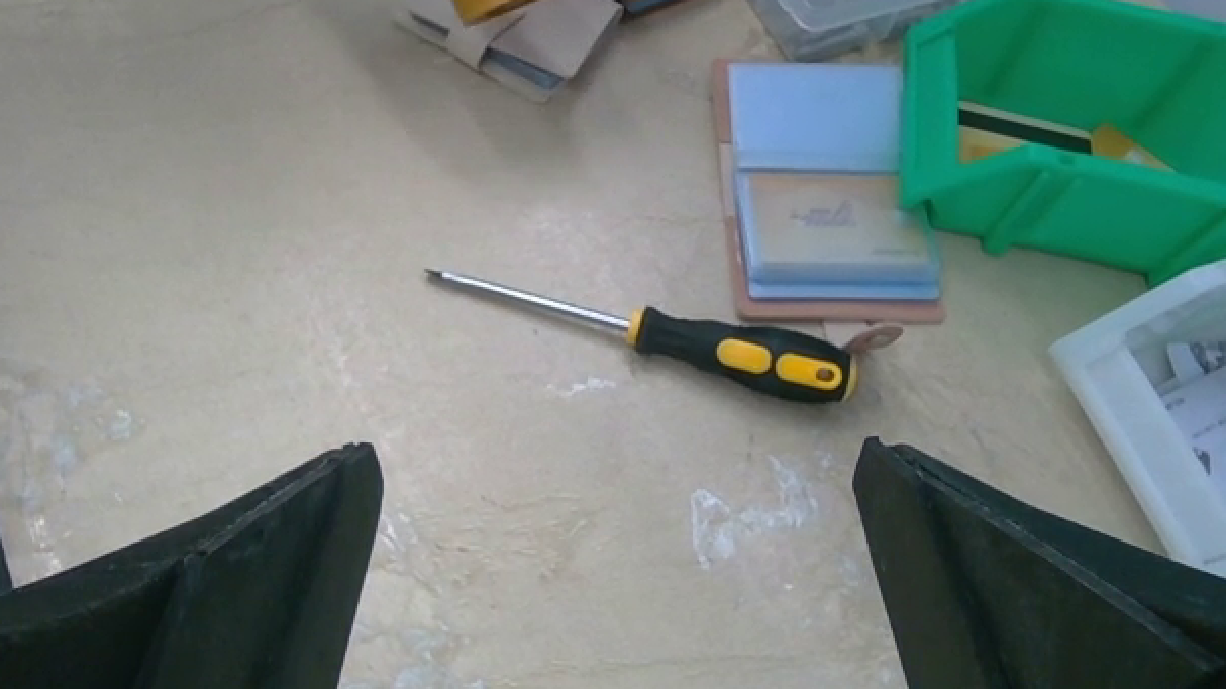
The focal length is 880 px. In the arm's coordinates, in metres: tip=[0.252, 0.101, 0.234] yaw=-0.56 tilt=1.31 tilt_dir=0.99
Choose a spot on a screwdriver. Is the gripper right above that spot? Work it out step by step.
Screwdriver: at (784, 362)
Spot straight below the gripper: (564, 611)
Error right in the image: about 0.090 m
Error up in the image: about 0.100 m
Image right, in the arm's axes = (cos(yaw), sin(yaw)) = (cos(-0.56), sin(-0.56)) = (0.847, -0.531)
Image up, in the arm's axes = (-sin(yaw), cos(yaw)) = (0.531, 0.847)
Move = error right * image right + error up * image up = 0.090 * (0.847, -0.531) + 0.100 * (0.531, 0.847) = (0.129, 0.037) m
Target = tip + move = (0.252, 0.101) + (0.129, 0.037) = (0.381, 0.138) m
Distance to move = sqrt(0.129^2 + 0.037^2) = 0.134 m
Lined up (within 0.02 m)? 0.134 >= 0.02, so no
